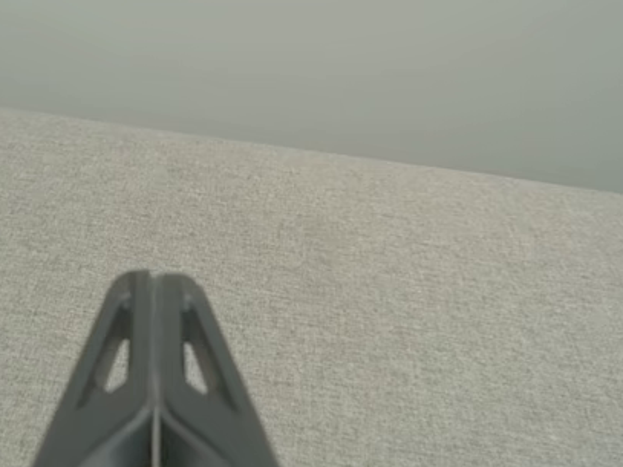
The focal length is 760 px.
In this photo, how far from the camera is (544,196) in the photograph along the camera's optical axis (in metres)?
0.483

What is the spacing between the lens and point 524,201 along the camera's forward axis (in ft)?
1.547

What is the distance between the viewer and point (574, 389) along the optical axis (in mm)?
337

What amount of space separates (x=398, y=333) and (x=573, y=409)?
0.232 ft

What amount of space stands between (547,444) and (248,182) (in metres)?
0.194

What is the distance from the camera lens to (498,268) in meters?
0.397

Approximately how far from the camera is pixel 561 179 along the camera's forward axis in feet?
2.424

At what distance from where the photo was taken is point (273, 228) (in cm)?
38.2

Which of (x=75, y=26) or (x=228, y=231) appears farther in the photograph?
(x=75, y=26)

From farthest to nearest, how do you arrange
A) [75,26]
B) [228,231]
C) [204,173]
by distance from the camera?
1. [75,26]
2. [204,173]
3. [228,231]

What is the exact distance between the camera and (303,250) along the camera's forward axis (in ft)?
1.218

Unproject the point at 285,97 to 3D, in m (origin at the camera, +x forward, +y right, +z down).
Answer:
(0.681, -0.024, -0.121)

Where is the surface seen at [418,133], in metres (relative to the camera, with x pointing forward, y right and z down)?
(0.705, 0.091, -0.088)

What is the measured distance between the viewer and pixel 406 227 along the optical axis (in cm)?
41.1

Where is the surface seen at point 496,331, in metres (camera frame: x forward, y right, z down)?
(0.356, 0.078, 0.043)

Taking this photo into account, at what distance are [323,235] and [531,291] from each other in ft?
0.325

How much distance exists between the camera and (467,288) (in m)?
0.376

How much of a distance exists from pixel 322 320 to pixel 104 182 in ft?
0.452

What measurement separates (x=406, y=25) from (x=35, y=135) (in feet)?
1.134

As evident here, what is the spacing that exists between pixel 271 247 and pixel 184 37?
33.9 centimetres

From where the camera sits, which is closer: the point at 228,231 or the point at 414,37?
the point at 228,231

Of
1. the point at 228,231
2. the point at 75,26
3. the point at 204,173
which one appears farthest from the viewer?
the point at 75,26
